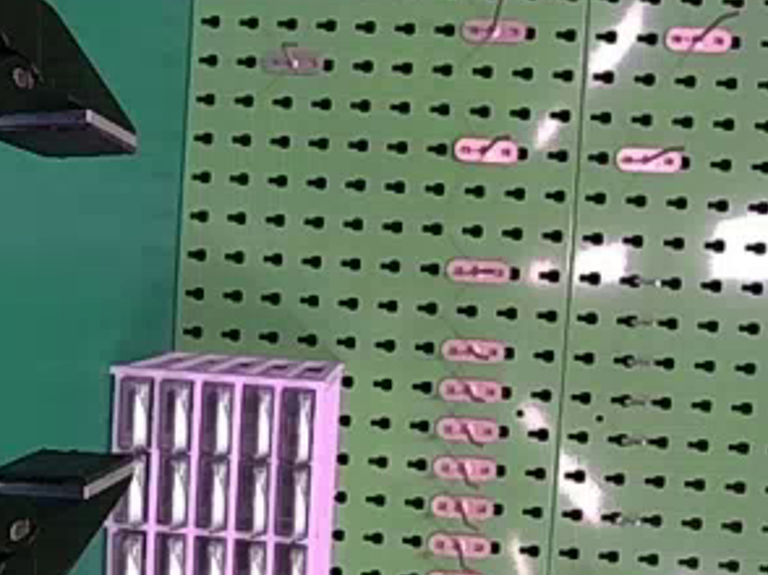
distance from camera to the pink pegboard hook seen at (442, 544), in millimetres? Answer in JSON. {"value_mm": 714}
